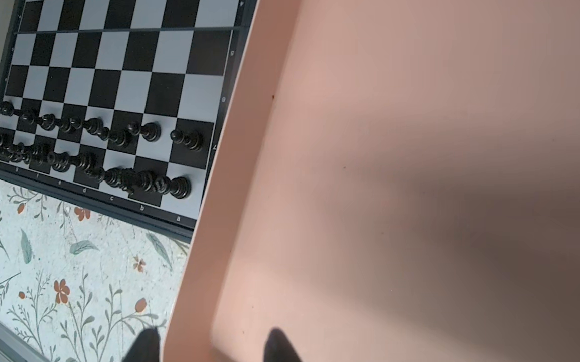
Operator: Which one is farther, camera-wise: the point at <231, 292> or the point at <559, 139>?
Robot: The point at <231, 292>
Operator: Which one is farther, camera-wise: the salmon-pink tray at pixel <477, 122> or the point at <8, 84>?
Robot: The point at <8, 84>
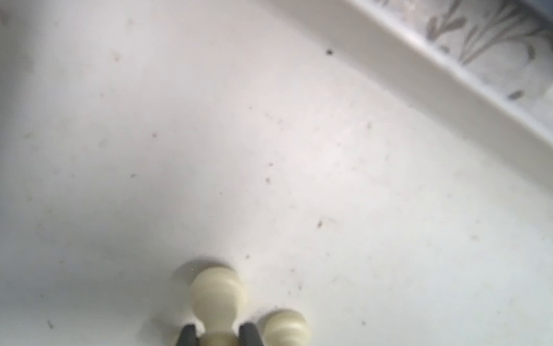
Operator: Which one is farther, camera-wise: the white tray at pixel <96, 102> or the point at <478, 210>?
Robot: The point at <478, 210>
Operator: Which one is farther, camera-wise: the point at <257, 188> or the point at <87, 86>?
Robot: The point at <257, 188>
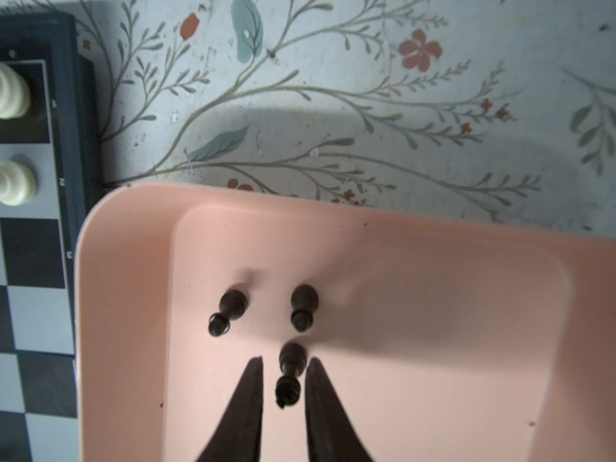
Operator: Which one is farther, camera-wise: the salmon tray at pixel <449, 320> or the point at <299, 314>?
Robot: The salmon tray at pixel <449, 320>
